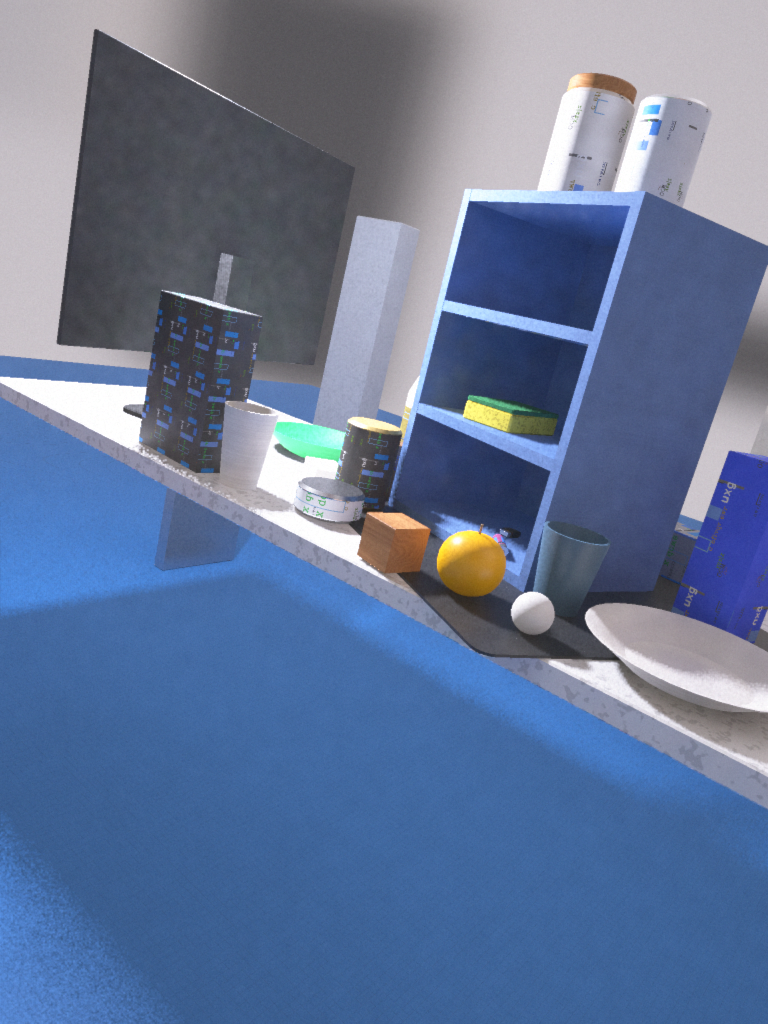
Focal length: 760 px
- distance camera the box at (196, 377)
Roughly is fine.
- 986 mm
- For this image, determine the depth of the can at (369, 459). Roughly is fine.
- 981 mm
- depth of the spot at (286, 614)
Roughly is fine.
- 2142 mm
